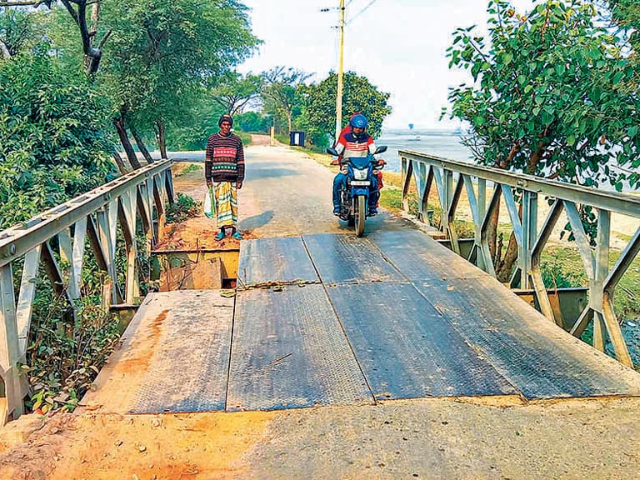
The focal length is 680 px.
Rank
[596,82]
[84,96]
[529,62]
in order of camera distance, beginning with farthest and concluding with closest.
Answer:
[84,96] > [529,62] > [596,82]

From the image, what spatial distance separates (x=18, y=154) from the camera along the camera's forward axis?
7.06 metres

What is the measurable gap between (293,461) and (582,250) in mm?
3140

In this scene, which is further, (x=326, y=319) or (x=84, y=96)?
(x=84, y=96)

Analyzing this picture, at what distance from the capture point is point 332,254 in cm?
739

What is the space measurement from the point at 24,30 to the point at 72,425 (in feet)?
63.2

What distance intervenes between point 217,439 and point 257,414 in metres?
0.30

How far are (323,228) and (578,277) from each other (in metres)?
5.08

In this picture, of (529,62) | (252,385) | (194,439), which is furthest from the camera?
(529,62)

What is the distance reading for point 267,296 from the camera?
18.9 ft

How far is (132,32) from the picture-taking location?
1779 centimetres

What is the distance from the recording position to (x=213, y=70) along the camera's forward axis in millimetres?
20028

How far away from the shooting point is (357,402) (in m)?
3.61

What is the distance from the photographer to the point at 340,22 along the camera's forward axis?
28129 millimetres

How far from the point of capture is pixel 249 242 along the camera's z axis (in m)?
8.19

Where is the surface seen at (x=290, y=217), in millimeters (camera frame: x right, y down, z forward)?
(-469, -361, 10733)

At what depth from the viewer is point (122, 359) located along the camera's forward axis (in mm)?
4306

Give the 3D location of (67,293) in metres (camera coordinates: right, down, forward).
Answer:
(-1.78, 0.38, 4.76)

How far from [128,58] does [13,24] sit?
146 inches

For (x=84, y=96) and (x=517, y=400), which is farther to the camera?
(x=84, y=96)

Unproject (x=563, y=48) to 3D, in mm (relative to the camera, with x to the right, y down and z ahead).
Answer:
(2627, -2063, 7421)

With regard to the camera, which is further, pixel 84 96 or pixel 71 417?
pixel 84 96

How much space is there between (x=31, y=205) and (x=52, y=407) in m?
2.73
